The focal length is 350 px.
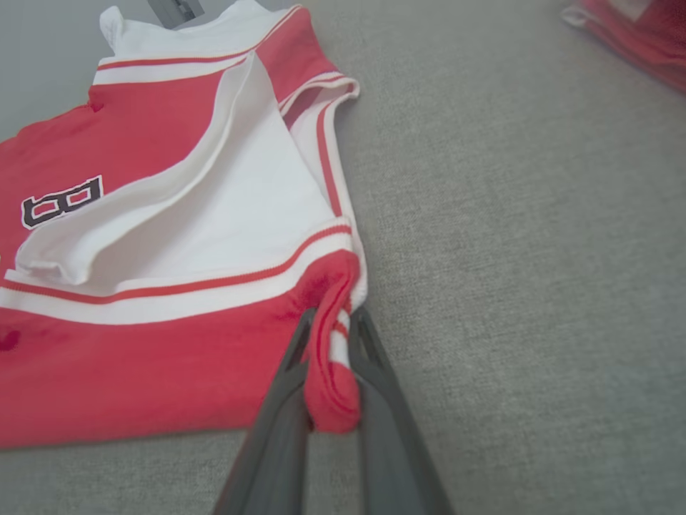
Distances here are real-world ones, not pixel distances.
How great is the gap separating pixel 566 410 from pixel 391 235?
2.68 inches

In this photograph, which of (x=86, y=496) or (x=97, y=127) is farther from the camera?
(x=97, y=127)

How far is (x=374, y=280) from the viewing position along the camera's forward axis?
116 mm

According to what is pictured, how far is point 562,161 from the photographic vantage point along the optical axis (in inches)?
4.59

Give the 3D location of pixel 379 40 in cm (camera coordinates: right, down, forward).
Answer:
(1.9, -11.4, 18.4)

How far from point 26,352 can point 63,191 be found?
0.319ft

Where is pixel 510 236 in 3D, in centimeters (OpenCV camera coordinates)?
(5.1, -0.6, 10.9)

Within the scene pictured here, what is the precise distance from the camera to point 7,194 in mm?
201

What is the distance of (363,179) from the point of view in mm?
136

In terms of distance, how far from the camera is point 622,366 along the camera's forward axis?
0.281ft

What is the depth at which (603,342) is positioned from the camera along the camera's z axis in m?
0.089

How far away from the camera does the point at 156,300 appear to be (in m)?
0.125

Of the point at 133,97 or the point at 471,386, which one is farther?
the point at 133,97

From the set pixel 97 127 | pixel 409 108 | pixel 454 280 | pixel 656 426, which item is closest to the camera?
pixel 656 426

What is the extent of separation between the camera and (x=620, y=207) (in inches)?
4.10

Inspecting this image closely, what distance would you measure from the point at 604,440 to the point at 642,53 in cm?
14.4

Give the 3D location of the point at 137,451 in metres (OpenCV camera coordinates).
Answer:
(-0.068, 0.064, 0.111)

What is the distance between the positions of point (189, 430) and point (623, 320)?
0.128m

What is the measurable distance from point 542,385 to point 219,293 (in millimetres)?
99

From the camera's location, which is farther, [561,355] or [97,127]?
[97,127]

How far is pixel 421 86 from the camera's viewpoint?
0.504 ft

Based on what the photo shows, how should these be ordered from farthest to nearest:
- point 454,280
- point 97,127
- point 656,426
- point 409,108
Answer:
point 97,127, point 409,108, point 454,280, point 656,426

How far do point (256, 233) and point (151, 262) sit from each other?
0.046 metres
